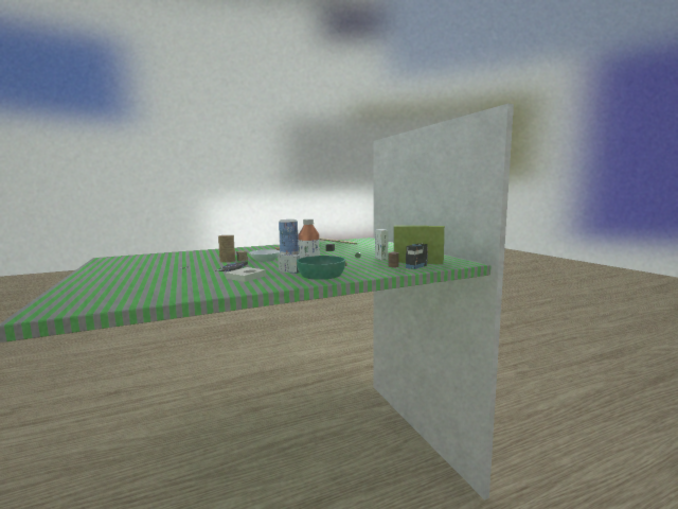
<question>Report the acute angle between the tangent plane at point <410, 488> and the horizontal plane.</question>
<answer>0°.</answer>
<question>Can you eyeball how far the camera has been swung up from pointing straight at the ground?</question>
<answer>80°.</answer>
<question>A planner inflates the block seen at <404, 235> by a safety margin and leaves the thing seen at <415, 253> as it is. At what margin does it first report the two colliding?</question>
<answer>1.5 centimeters.</answer>
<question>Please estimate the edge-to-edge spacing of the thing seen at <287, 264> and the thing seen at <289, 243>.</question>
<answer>2.4 centimeters.</answer>
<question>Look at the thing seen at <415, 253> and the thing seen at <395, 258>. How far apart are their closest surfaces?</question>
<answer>2.4 centimeters.</answer>
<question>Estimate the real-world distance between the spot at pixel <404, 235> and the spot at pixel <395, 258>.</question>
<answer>9.0 centimeters.</answer>
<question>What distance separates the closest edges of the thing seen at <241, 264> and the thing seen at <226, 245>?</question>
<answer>2.8 centimeters.</answer>
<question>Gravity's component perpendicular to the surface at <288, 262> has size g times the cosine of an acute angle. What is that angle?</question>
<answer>90°.</answer>
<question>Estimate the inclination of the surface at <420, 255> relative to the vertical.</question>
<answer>0°.</answer>
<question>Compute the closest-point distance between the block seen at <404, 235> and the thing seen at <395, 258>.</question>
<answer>4.5 centimeters.</answer>
